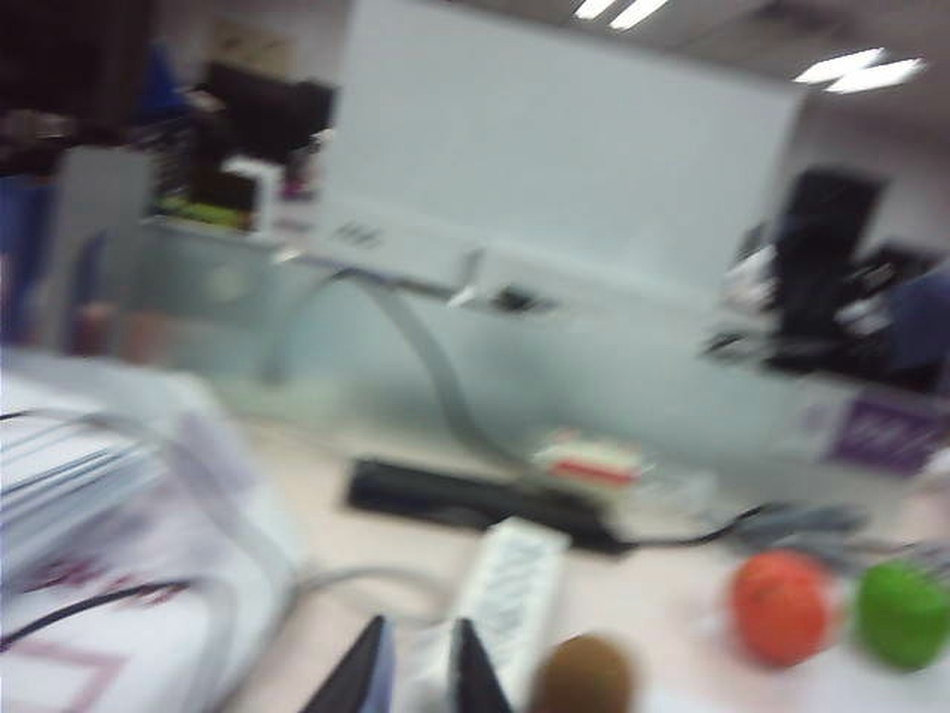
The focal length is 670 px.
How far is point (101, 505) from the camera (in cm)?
39.7
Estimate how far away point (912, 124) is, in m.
5.171
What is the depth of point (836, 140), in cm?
527.6
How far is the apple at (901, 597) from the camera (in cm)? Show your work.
Actual size ≈ 9.2 cm
Edge pixels: (901, 554), (901, 670)
Size in pixels = 670 − 554 = 116 px
Depth = focal length × actual size / size in pixels = 670 × 9.2 / 116 = 53.1 cm
